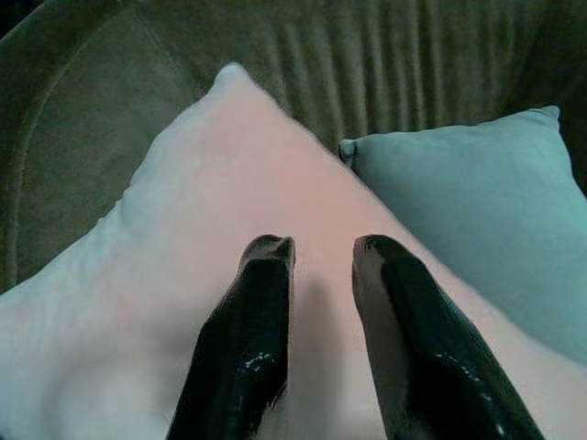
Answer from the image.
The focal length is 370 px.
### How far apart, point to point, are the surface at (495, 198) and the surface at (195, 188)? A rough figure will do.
13 inches

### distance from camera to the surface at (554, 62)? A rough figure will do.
18 inches

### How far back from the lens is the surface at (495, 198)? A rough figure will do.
15 inches

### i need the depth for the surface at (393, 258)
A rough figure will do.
3 inches

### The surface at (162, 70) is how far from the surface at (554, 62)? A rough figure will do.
18 inches

